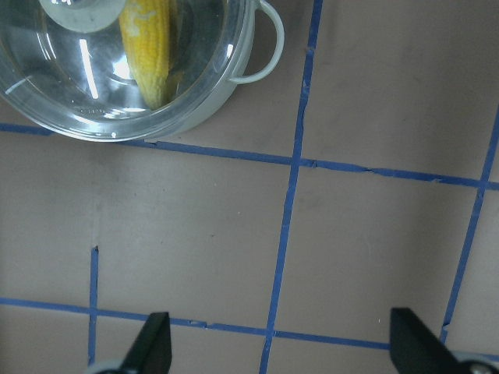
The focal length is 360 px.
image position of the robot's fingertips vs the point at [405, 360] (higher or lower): Higher.
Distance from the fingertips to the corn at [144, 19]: 29.3 cm.
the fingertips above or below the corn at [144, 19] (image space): Below.
